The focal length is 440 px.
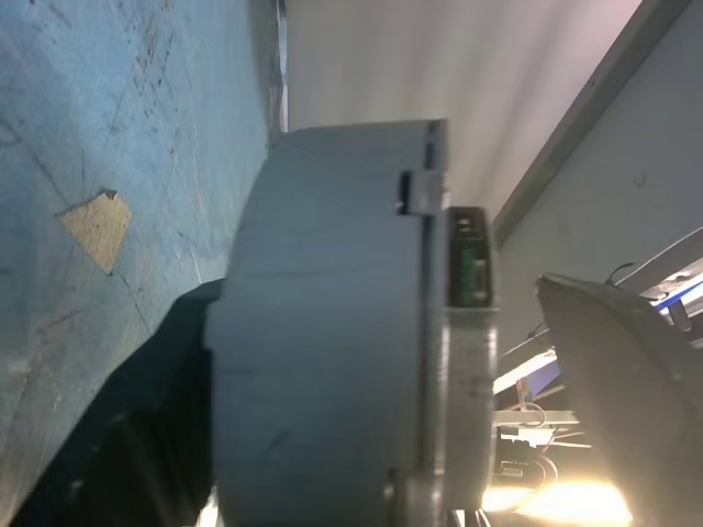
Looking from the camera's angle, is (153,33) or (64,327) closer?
(64,327)

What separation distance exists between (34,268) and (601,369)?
0.11 metres

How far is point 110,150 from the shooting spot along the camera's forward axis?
0.412 ft

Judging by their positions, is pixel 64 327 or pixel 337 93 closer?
pixel 64 327

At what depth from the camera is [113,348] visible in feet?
0.43

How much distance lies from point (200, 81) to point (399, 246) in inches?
8.11

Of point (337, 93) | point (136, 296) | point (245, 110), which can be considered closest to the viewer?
point (136, 296)

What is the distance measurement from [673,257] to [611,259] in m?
0.07

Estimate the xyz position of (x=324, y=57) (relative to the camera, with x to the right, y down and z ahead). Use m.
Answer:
(-0.038, -0.304, 0.628)

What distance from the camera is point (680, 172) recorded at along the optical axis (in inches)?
13.06

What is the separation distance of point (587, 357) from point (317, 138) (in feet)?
0.21

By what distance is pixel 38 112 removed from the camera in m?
0.09

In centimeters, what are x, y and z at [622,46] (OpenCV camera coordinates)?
(24.8, -20.0, 38.9)

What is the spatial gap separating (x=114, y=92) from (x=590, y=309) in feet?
0.45

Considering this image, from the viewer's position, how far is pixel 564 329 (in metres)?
0.09

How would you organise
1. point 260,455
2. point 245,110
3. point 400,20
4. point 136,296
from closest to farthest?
point 260,455, point 136,296, point 245,110, point 400,20

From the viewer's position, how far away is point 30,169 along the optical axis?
0.09m

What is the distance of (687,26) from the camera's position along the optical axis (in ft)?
1.10

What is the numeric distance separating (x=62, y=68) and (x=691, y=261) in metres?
0.40

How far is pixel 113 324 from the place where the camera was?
130 mm

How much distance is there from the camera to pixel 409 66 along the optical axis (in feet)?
2.06

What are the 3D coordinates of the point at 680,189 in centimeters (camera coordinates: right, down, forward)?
(25.6, -5.9, 33.1)

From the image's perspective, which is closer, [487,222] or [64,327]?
[487,222]
